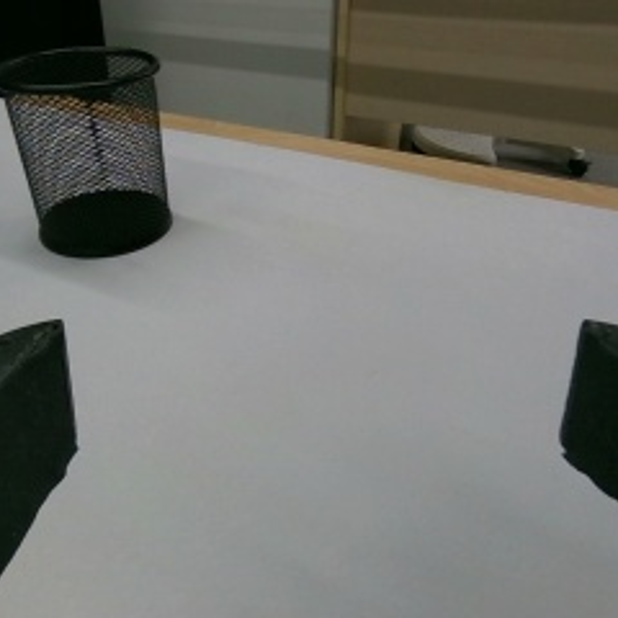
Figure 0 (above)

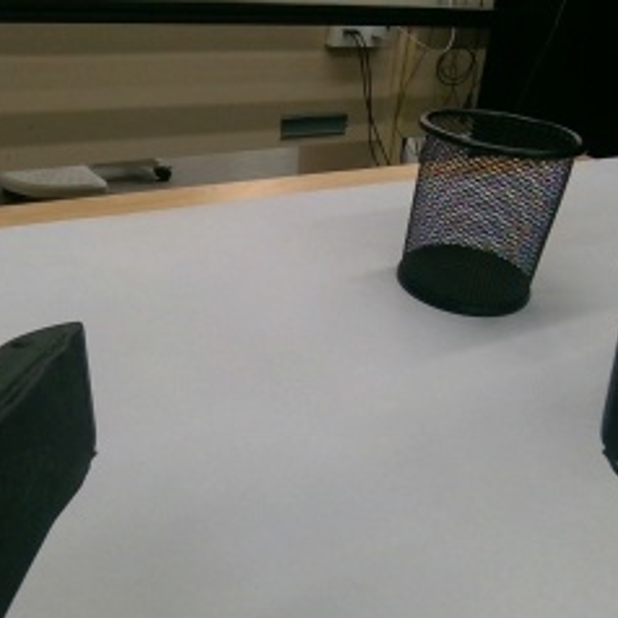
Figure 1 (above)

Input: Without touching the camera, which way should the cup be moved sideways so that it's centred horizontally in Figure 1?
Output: left
